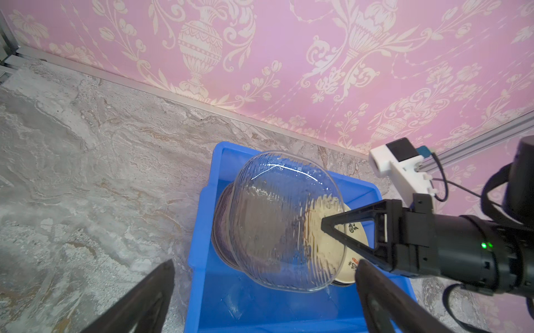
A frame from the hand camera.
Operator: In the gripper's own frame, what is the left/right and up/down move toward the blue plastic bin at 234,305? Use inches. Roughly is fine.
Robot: left by 2, down by 8
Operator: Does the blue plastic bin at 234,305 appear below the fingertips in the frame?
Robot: yes
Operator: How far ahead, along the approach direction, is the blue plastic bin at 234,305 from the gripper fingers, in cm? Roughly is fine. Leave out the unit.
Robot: 10
